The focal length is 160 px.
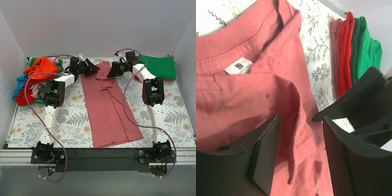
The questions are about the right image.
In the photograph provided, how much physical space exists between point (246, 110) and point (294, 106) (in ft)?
0.197

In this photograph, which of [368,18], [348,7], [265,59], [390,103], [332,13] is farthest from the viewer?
[368,18]

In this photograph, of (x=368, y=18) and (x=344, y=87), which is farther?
(x=368, y=18)

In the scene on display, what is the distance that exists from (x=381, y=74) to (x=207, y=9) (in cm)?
21.4

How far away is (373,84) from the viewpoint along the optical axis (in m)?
0.225

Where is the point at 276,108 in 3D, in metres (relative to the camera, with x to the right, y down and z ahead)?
(-0.018, 0.010, 0.167)

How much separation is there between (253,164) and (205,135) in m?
0.047

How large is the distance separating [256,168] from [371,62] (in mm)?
473

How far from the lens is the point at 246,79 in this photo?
130mm

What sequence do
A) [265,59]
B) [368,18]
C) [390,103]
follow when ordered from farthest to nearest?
[368,18]
[390,103]
[265,59]

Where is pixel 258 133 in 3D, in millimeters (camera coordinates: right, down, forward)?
(-21, 21, 98)

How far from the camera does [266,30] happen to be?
6.32 inches

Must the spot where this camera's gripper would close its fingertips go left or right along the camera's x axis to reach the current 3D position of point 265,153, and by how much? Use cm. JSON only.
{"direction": "left", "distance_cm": 2.3}

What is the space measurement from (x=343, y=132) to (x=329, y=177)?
269mm

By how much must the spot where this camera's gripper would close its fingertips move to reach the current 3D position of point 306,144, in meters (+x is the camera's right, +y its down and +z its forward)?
(0.009, 0.039, 0.053)

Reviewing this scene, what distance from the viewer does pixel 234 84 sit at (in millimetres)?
120

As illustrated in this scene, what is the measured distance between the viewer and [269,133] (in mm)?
104

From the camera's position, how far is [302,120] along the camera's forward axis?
0.570 feet

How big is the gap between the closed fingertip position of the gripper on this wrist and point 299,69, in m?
0.092

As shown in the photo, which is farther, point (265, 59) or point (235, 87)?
point (265, 59)

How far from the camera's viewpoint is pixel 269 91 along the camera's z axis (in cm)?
15.5

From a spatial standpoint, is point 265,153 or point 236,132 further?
point 236,132

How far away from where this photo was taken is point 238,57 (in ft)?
0.438

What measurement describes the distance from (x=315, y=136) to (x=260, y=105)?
109mm

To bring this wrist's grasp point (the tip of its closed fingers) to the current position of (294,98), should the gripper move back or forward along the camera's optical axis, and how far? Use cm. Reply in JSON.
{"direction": "forward", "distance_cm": 2.2}

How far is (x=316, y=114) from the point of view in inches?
10.32

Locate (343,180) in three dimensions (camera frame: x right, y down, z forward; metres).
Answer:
(0.023, 0.038, 0.072)
